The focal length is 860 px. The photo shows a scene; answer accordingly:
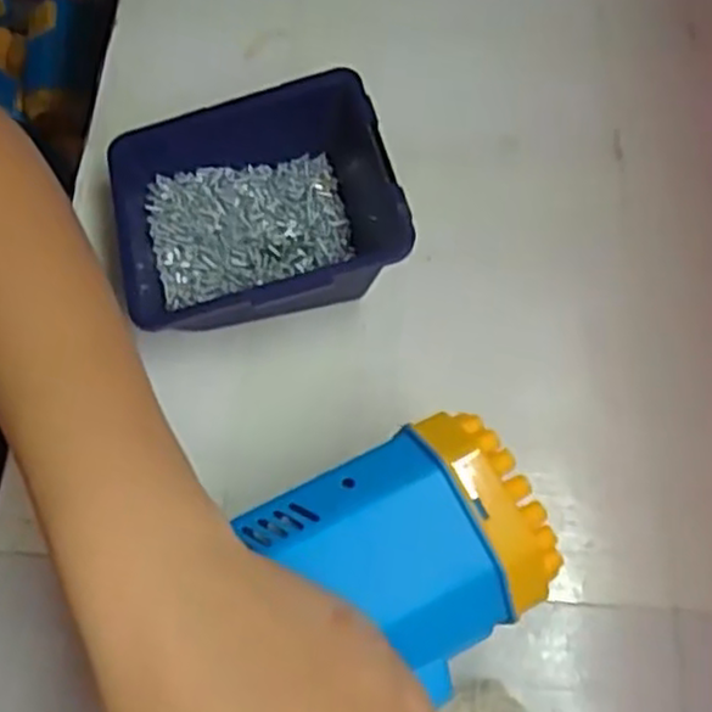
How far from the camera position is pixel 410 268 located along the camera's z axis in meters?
0.420

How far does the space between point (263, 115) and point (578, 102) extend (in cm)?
17.8

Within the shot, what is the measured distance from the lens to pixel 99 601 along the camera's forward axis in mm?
237

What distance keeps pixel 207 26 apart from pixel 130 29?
1.76 inches

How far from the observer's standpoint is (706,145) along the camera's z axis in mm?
460

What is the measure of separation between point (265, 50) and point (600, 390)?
259 mm

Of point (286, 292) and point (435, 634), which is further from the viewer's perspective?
point (286, 292)

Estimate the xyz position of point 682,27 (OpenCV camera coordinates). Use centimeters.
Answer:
(18.3, -18.6, 48.7)

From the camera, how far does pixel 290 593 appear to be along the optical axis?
26.0 centimetres

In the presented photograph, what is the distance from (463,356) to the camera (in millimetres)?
414

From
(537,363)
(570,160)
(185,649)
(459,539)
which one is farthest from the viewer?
(570,160)

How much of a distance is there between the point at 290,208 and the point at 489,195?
4.43 inches

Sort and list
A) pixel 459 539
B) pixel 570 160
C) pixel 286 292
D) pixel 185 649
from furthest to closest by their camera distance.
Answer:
pixel 570 160, pixel 286 292, pixel 459 539, pixel 185 649

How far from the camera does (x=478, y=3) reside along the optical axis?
0.499m

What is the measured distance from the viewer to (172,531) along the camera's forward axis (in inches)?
9.97

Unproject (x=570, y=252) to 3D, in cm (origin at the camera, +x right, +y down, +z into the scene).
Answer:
(10.8, -5.4, 44.3)

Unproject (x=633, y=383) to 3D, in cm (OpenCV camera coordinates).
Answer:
(12.7, 1.2, 41.2)

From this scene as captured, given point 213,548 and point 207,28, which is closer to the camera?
point 213,548

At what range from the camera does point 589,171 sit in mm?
458

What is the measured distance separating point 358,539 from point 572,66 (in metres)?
0.316

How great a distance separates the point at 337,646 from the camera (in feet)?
0.829

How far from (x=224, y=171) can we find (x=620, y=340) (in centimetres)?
20.9

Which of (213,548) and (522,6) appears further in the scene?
(522,6)
